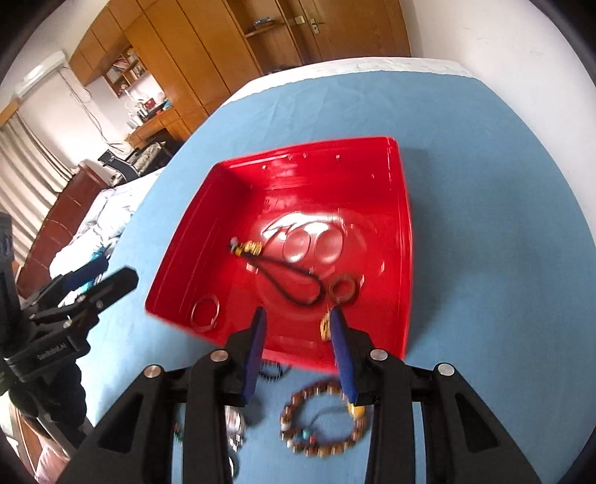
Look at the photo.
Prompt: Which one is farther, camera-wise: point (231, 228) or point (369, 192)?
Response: point (231, 228)

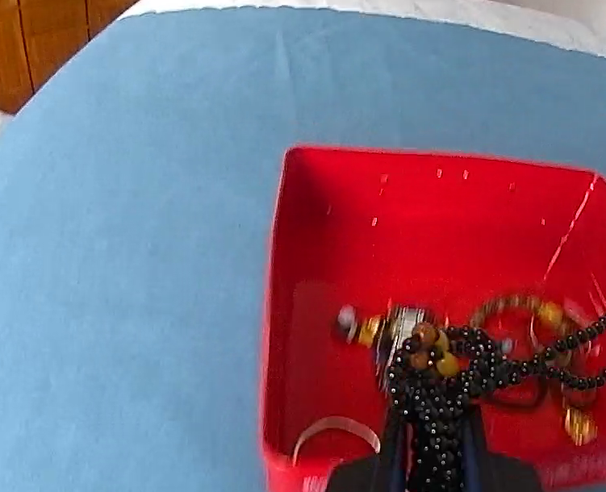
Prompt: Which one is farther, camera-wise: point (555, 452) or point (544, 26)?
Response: point (544, 26)

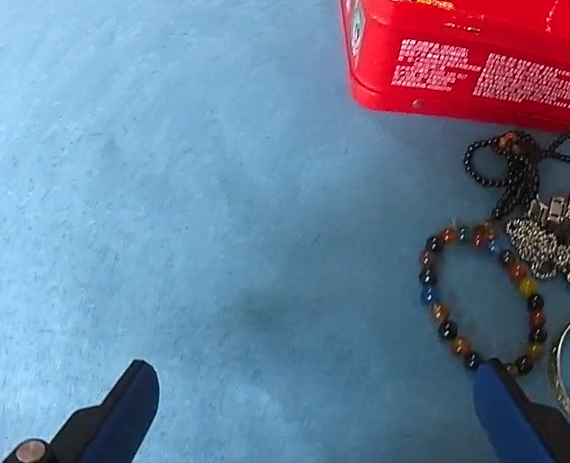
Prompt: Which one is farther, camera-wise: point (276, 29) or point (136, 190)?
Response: point (276, 29)

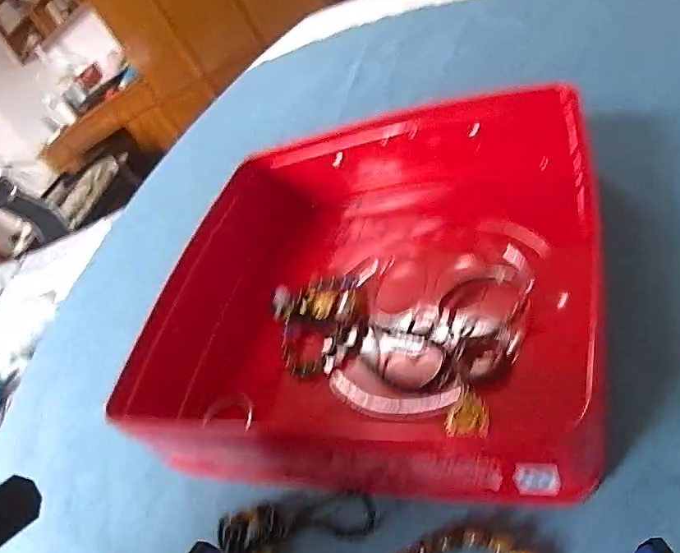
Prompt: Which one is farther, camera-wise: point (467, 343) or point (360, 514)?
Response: point (467, 343)

